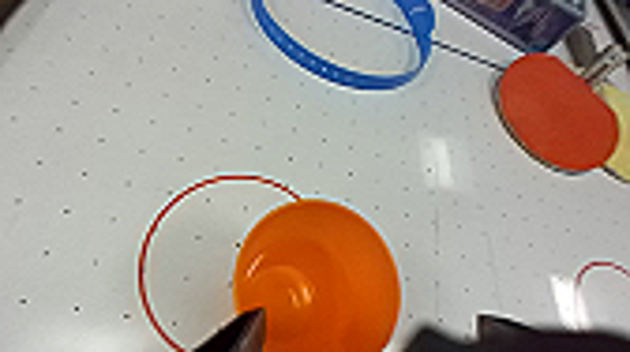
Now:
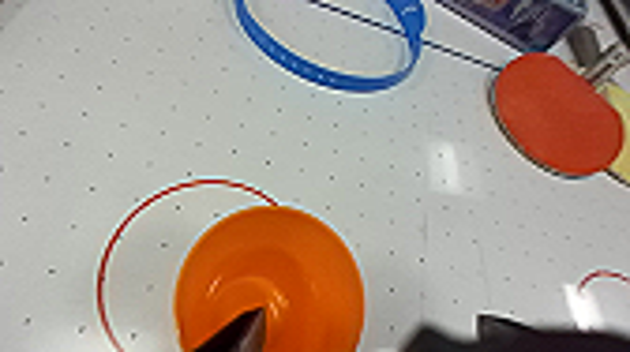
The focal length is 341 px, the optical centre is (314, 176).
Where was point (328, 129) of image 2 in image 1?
[344, 126]
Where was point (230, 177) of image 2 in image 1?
[256, 173]
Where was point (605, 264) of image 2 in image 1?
[602, 254]
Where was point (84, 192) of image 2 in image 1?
[120, 187]
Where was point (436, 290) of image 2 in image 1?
[449, 279]
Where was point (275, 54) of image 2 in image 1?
[294, 54]
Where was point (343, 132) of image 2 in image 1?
[358, 129]
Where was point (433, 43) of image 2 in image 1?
[441, 43]
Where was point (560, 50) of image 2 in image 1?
[560, 50]
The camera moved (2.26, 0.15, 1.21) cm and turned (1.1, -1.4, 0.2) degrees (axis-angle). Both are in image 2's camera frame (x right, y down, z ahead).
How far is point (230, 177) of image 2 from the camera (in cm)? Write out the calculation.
In image 1: (256, 173)
Lens distortion: small
With the camera's turn undone = (256, 173) rotated by (-1.1, 1.4, -0.2) degrees = (265, 180)
Parallax in x = 265 − 230 = 35 px
Pixels from centre = 265 − 314 = -49 px
Depth = (focal length × move right − pixels from centre × move ahead) / parallax = (341 × 2.26 − (-49) × 1.21) / 35 = (770.66 − (-59.29)) / 35 = 829.95 / 35 = 23.7 cm
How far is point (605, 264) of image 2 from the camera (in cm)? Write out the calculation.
In image 1: (602, 254)
Lens distortion: small
With the camera's turn undone = (602, 254) rotated by (-1.1, 1.4, -0.2) degrees = (618, 262)
Parallax in x = 618 − 605 = 13 px
Pixels from centre = 618 − 314 = 304 px
Depth = (focal length × move right − pixels from centre × move ahead) / parallax = (341 × 2.26 − 304 × 1.21) / 13 = (770.66 − 367.84) / 13 = 402.82 / 13 = 31.0 cm
